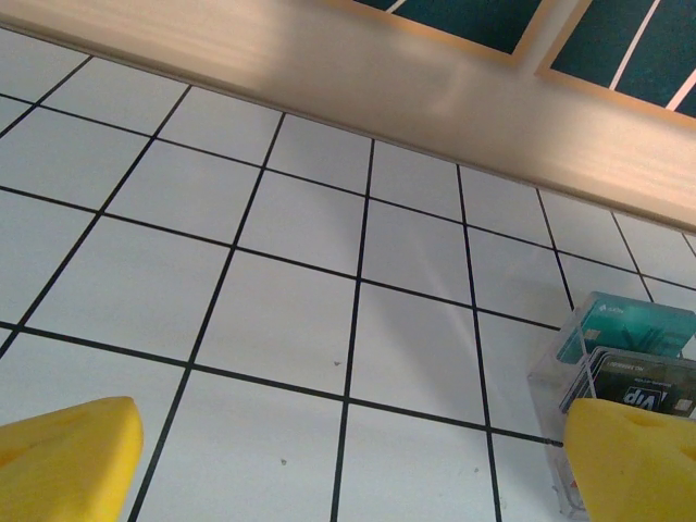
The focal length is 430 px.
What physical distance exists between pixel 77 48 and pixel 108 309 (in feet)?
1.075

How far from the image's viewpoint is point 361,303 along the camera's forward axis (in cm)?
32.6

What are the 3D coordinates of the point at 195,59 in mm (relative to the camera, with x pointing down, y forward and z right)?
(-220, 459, -162)

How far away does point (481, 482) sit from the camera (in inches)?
10.39

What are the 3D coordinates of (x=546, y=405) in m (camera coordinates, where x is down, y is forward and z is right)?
(0.102, 0.308, 0.145)

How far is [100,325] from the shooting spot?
0.859ft

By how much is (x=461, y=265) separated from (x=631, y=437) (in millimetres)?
314

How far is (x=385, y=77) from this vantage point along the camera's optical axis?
458mm

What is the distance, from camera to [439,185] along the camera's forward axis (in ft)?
1.471

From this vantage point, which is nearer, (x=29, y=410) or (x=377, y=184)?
(x=29, y=410)

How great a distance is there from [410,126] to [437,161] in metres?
0.056

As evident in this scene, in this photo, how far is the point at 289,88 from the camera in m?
0.474

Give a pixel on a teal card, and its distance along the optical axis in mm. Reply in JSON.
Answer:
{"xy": [624, 324], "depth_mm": 289}

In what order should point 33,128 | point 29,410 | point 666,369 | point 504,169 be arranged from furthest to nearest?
point 504,169
point 33,128
point 666,369
point 29,410

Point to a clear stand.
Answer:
[549,374]

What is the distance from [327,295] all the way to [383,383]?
76 mm

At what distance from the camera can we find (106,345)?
0.255 meters

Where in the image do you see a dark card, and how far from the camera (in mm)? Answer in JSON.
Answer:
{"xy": [641, 384], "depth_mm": 278}

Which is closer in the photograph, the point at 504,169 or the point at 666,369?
the point at 666,369

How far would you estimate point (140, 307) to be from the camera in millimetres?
277
